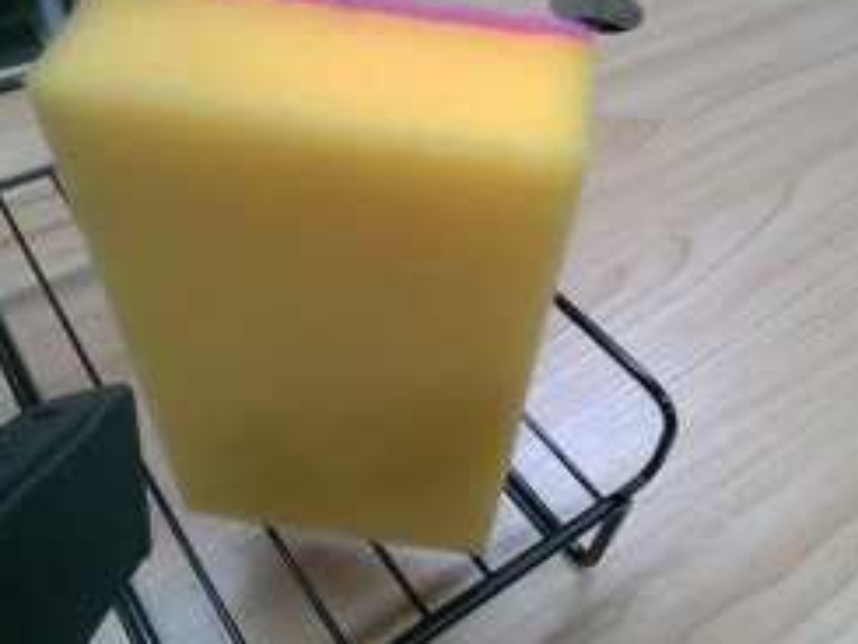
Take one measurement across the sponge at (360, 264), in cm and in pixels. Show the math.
True span: about 6.7 cm
Edges: (79, 223), (550, 292)
Apparent span = sqrt((550 - 79)^2 + (292 - 223)^2) = 476 px
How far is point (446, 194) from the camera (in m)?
0.10
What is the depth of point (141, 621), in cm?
19.0
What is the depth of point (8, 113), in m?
0.31
